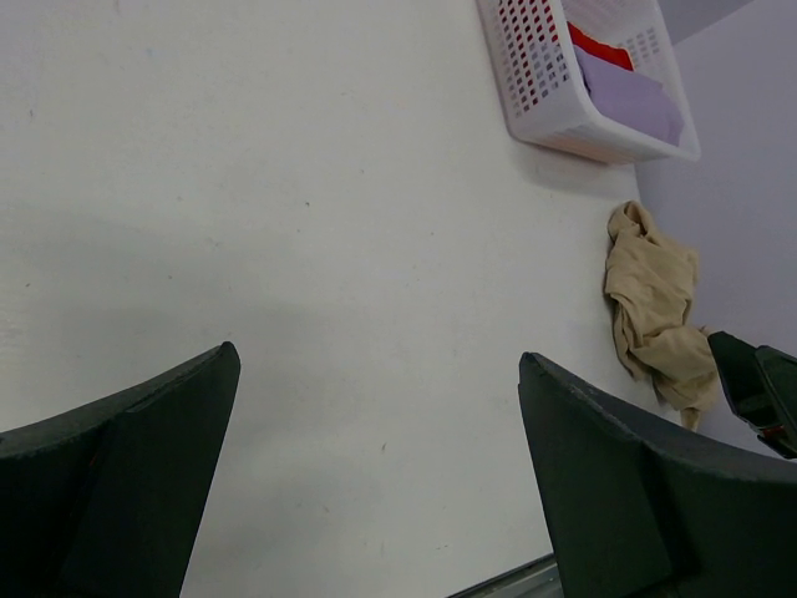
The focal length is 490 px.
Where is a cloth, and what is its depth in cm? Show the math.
Location: (651, 270)
Edge pixels: (639, 204), (674, 407)
Size in pixels = √((674 − 639)² + (407 − 204)²) = 206 px
Real size ≈ 27.5 cm
Distance from the camera = focal length × real size ÷ size in pixels = 490 × 27.5 ÷ 206 = 65.4 cm
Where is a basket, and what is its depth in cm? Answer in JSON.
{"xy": [549, 109], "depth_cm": 48.6}
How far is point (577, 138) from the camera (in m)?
0.533
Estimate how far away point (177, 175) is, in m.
0.289
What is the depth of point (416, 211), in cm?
41.9
